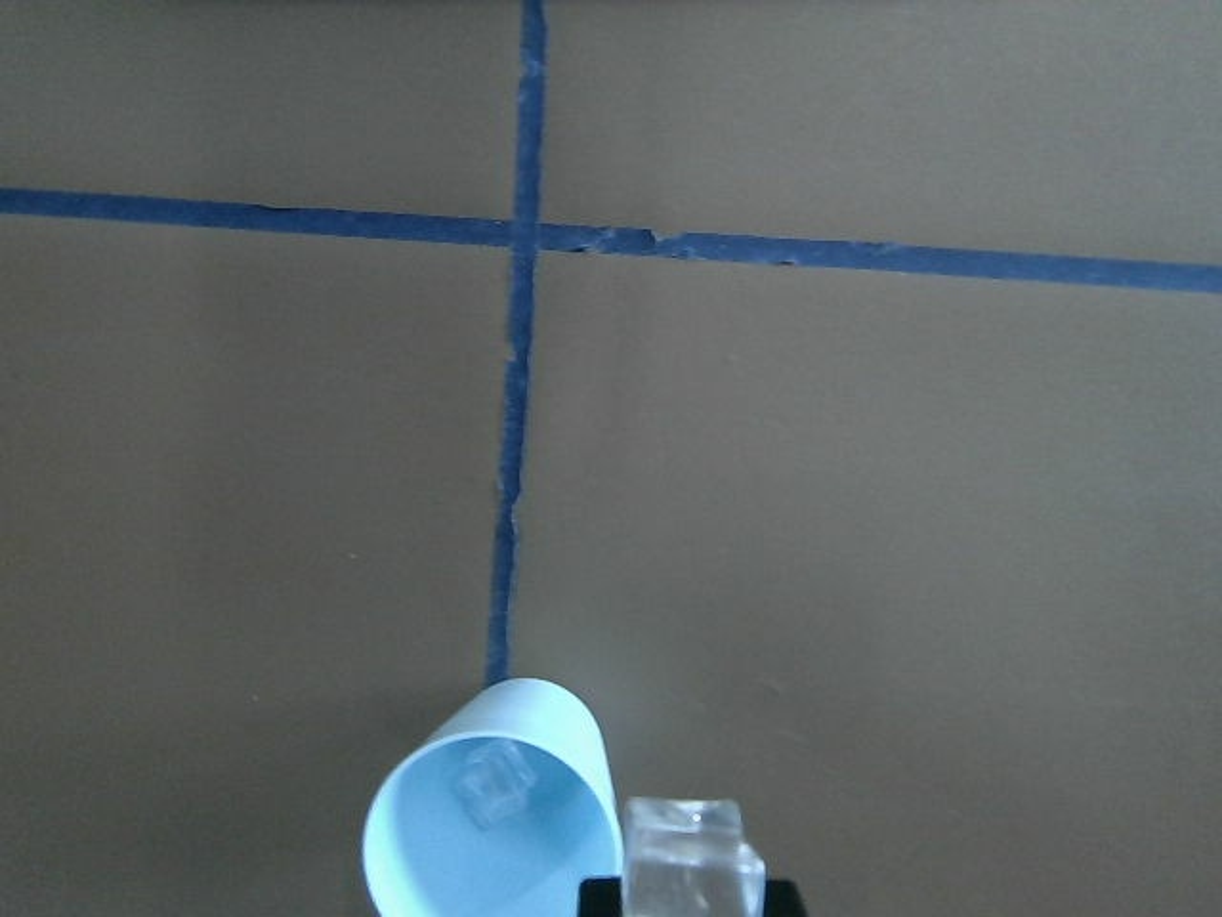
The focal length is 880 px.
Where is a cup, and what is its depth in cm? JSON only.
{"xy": [489, 826], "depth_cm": 33.0}
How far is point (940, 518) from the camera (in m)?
0.330
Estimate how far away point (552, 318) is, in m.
0.332
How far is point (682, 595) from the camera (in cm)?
33.7
